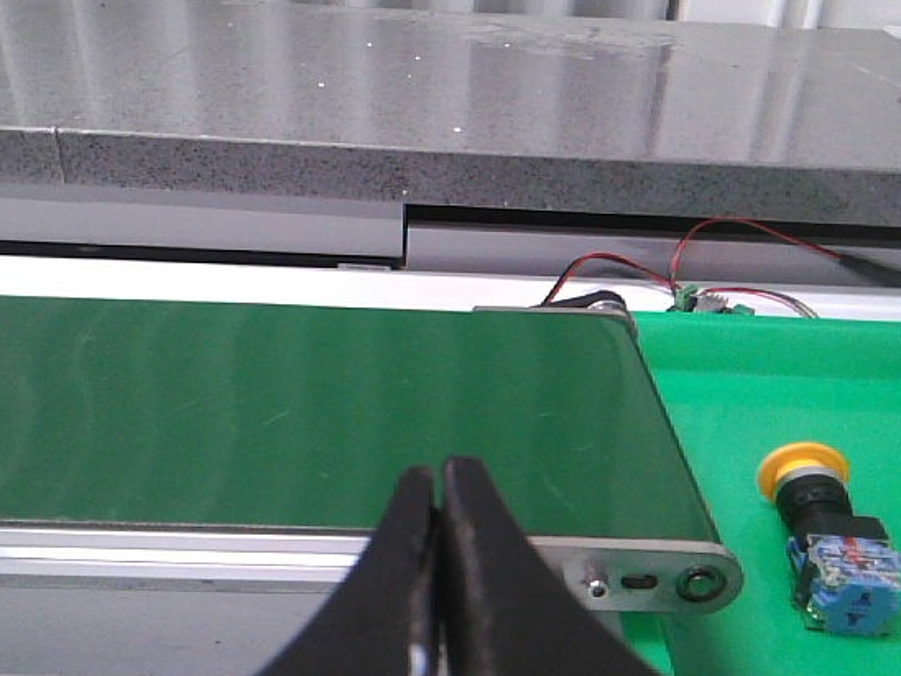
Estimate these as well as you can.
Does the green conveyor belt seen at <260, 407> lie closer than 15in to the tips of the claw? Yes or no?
Yes
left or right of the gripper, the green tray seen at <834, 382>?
Right
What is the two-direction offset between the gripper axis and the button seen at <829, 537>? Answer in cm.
14.9cm to the right and 12.4cm down
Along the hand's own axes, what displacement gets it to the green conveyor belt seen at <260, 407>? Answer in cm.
7.2cm to the left, 7.6cm down and 18.2cm forward
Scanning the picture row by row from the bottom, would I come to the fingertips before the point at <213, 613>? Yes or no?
No
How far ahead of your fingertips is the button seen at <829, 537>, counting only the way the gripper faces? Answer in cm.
Approx. 16.8cm
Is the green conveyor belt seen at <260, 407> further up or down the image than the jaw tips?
Up
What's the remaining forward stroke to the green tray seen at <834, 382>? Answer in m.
Approx. 0.325m
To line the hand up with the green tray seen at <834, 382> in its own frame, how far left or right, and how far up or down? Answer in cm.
22.3cm to the right and 13.4cm down
